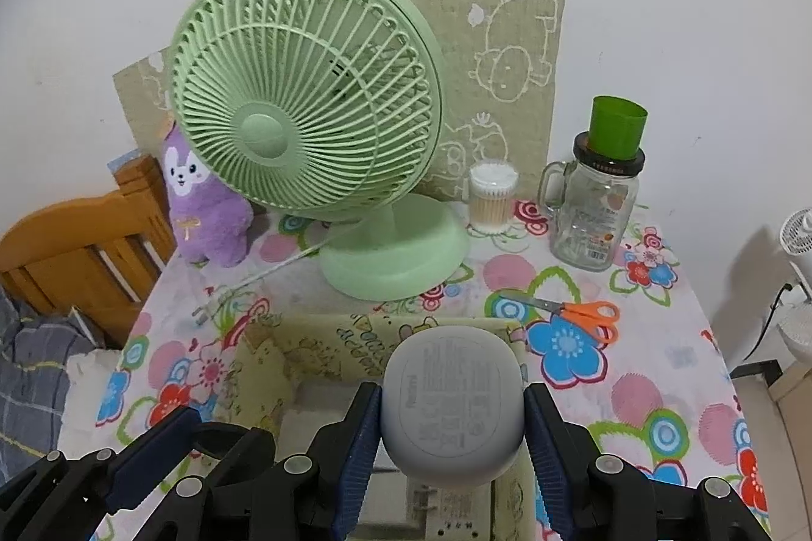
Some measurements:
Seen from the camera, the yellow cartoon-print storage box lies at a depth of 9.6 inches.
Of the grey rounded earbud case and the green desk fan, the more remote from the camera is the green desk fan.
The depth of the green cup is 11.2 inches.
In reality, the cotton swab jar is 2.0 inches wide.
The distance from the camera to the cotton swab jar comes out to 15.9 inches.
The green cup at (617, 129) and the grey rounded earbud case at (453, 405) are 11.5 inches apart.
